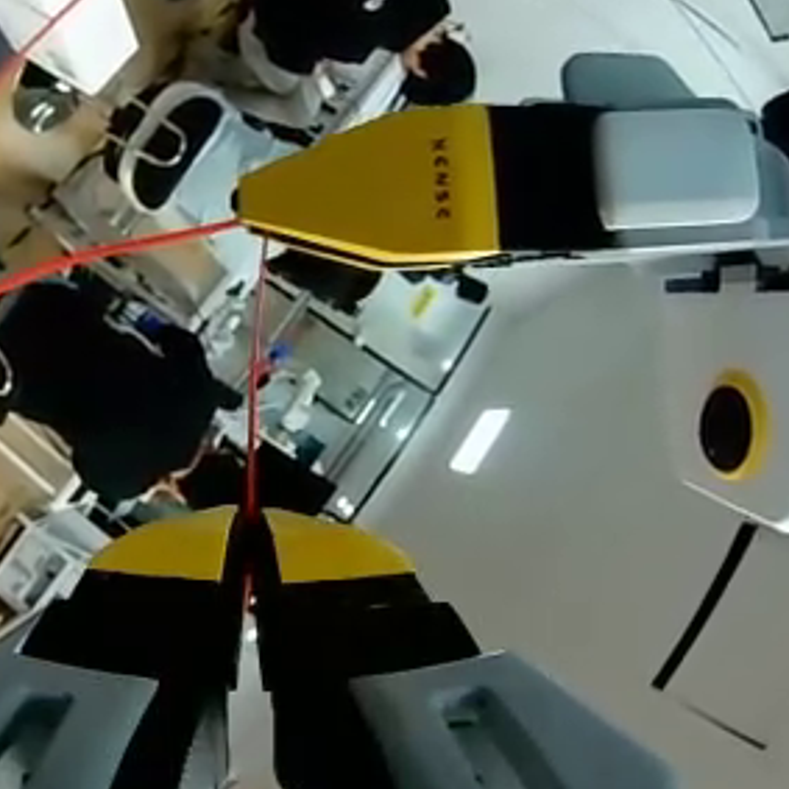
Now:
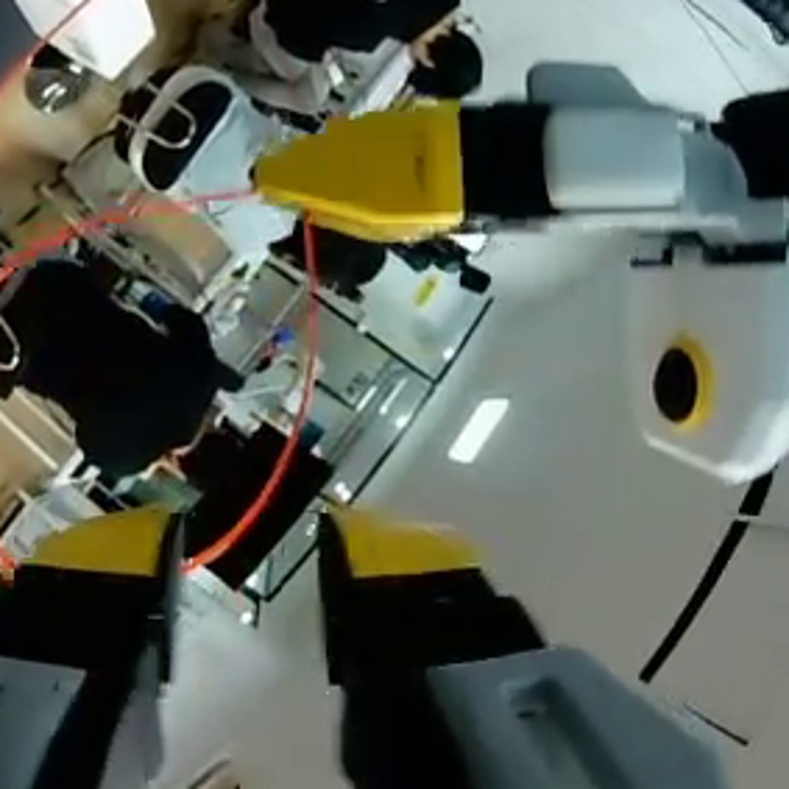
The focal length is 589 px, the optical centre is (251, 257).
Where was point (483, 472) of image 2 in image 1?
[486, 483]
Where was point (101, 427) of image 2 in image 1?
[98, 452]
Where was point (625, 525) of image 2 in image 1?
[632, 531]
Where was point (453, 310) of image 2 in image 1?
[450, 321]
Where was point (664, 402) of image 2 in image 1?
[712, 448]
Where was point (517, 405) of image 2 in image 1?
[519, 415]
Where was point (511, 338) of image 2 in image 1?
[511, 348]
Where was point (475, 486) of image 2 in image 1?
[478, 498]
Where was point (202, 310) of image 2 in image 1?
[197, 330]
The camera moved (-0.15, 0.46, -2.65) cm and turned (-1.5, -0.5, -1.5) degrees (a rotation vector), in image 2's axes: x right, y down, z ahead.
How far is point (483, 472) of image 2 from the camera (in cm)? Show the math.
In image 1: (486, 483)
Lens distortion: too large to triangulate
Depth ≈ 377.7 cm
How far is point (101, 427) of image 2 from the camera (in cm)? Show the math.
In image 1: (98, 452)
Lens distortion: too large to triangulate
Depth ≈ 143.2 cm
